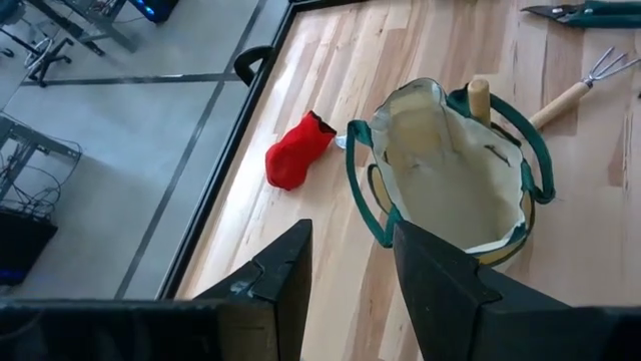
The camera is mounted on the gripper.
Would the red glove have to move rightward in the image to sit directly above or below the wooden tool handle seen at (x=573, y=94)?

yes

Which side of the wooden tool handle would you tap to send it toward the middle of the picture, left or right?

right

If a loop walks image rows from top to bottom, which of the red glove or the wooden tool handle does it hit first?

the wooden tool handle

